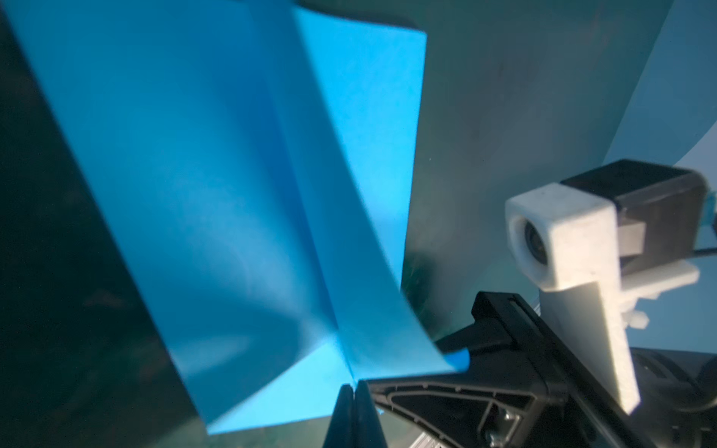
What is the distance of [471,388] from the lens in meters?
0.117

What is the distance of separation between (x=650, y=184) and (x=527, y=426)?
0.344ft

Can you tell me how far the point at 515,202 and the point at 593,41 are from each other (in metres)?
0.199

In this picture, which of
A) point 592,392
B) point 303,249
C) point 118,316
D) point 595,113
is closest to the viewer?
point 118,316

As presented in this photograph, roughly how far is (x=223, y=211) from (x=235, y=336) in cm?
3.9

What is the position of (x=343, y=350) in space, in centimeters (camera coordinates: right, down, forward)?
(-0.7, 5.5, 11.6)

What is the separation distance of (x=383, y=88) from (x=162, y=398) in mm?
109

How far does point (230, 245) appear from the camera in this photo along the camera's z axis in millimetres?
68

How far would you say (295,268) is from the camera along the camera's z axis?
8.5cm

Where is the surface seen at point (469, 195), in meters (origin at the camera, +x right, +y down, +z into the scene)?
(0.067, -0.016, 0.155)

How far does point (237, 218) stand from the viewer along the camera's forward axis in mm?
67

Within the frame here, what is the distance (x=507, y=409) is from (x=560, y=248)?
78 mm

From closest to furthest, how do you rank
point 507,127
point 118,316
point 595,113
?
point 118,316
point 507,127
point 595,113

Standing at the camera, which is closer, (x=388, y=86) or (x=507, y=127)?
(x=388, y=86)

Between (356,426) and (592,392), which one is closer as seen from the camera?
(356,426)

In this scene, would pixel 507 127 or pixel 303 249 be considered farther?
pixel 507 127

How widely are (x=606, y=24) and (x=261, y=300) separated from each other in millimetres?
316

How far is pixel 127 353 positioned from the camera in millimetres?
60

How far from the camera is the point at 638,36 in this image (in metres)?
0.305

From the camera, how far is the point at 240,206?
6.7 centimetres

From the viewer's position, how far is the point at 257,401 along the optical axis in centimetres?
9.2

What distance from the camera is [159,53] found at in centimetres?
4.8

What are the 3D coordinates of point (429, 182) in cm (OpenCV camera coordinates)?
(3.3, -1.8, 12.2)
